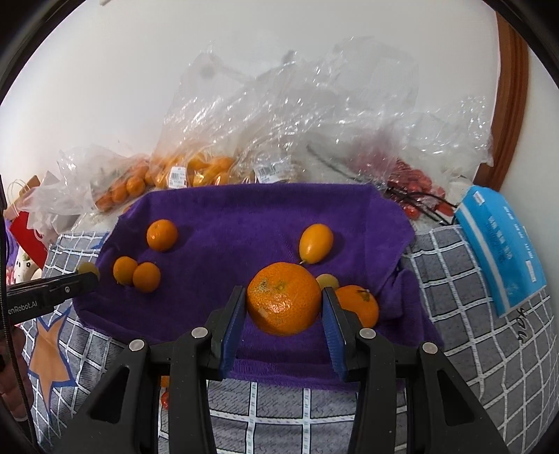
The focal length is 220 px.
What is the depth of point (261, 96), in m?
0.26
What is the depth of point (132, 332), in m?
0.14
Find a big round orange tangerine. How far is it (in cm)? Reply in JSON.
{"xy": [283, 299], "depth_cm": 10.2}
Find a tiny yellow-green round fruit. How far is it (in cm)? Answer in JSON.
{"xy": [327, 280], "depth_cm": 18.0}
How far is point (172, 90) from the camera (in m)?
0.29
